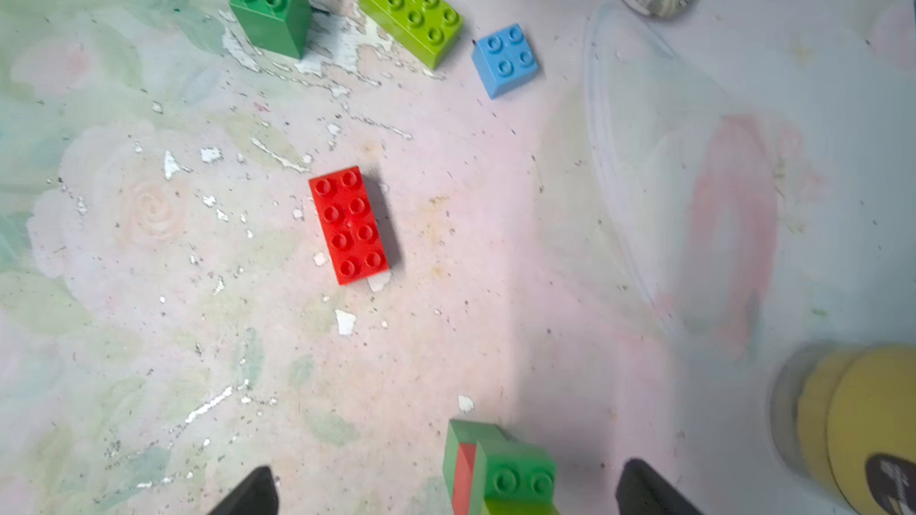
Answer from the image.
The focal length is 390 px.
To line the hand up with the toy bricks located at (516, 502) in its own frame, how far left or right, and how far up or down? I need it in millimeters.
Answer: 30 to the right and 68 down
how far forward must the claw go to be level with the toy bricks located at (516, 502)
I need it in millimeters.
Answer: 39
